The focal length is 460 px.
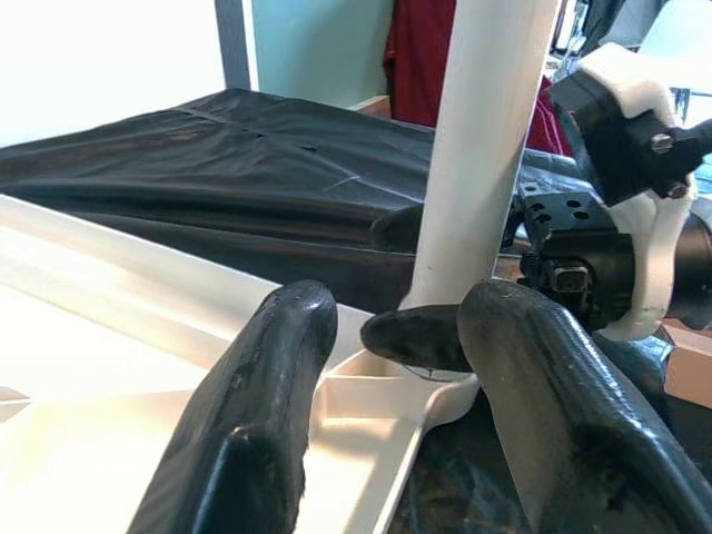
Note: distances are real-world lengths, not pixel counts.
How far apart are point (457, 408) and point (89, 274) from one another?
0.240 metres

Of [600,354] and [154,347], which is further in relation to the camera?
[154,347]

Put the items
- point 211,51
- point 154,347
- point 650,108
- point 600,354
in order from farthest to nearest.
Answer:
point 211,51
point 154,347
point 650,108
point 600,354

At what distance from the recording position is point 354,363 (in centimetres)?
21.4

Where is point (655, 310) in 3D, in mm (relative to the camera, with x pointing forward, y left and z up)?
(167, -110, -17)

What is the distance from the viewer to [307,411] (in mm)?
74

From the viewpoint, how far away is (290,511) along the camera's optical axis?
0.213 feet

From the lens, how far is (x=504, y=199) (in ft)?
0.601

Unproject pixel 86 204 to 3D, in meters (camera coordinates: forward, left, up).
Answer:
(0.369, 0.233, 0.053)

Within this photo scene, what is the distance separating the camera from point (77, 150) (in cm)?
46.2

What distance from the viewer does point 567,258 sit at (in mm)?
173

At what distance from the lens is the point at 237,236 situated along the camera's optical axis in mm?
333

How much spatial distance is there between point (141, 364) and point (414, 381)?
0.145 meters

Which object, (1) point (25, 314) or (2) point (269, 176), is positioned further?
(2) point (269, 176)

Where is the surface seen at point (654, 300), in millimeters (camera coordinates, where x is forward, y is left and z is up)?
(165, -108, -13)

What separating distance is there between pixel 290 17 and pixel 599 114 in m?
0.883

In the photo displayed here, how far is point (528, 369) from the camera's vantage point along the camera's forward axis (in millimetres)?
70

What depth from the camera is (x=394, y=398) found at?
0.210 meters

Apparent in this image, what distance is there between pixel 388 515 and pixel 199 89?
30.70 inches

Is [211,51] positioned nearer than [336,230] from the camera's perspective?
No

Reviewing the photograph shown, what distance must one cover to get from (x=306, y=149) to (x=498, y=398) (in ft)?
1.568

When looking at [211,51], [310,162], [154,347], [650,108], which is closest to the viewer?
[650,108]
